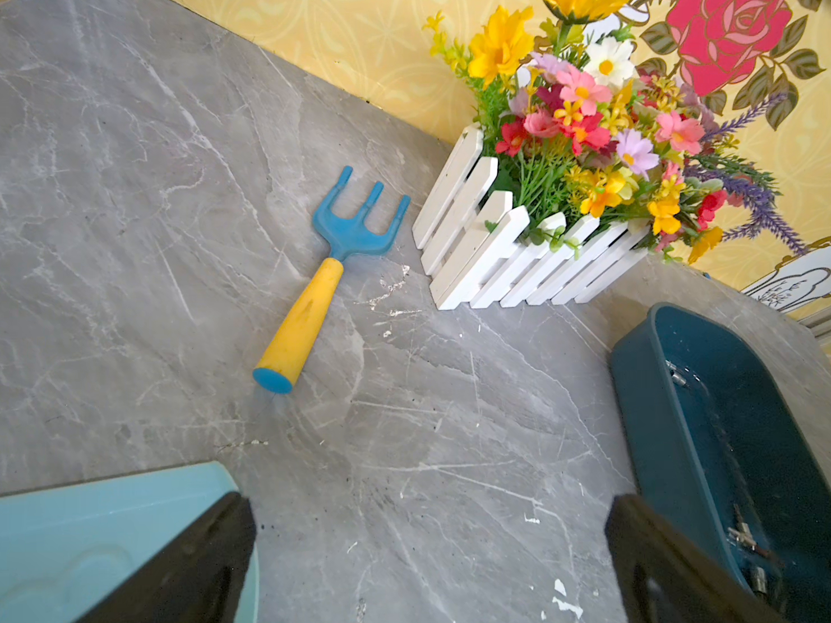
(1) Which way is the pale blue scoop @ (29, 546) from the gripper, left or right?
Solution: Left.
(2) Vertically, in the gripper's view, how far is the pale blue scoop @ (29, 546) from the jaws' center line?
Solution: Down: 0.073 meters.
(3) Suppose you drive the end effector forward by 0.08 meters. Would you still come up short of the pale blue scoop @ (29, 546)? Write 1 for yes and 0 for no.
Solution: 0
